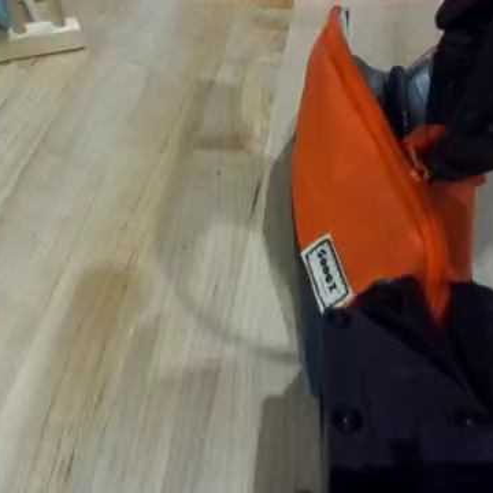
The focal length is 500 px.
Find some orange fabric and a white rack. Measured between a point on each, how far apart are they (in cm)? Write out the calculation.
Orange fabric: at (366, 200), depth: about 22.8 cm
White rack: at (44, 33), depth: about 34.1 cm
Offset across the image: about 24.3 cm
Depth offset = 34.1 - 22.8 = 11.3 cm
Distance = sqrt(offset across the image^2 + depth offset^2) = sqrt(24.3^2 + 11.3^2) = 26.8 cm
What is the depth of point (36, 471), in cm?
21.0
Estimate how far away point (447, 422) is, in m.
0.10
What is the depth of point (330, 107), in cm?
23.9
